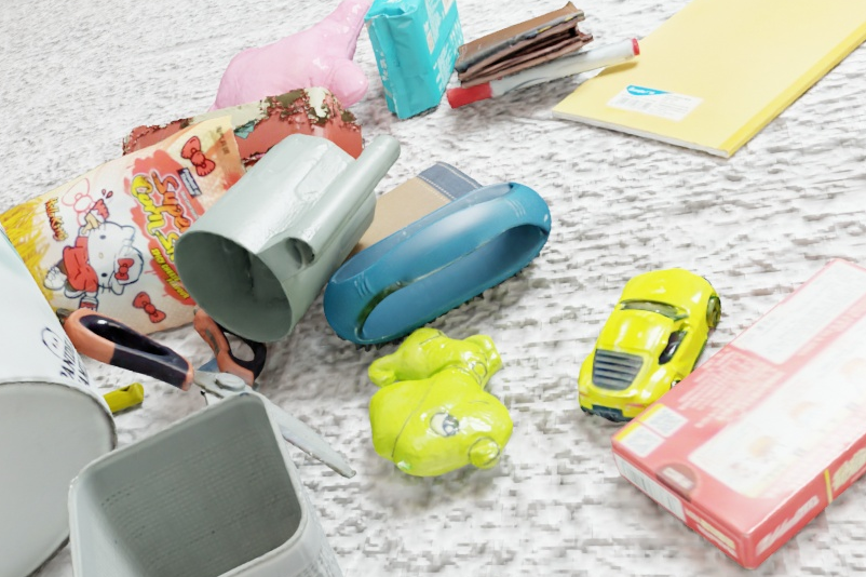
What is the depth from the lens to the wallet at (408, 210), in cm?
64.0
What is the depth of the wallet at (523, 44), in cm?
76.4
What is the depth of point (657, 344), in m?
0.476
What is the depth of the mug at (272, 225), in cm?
57.6
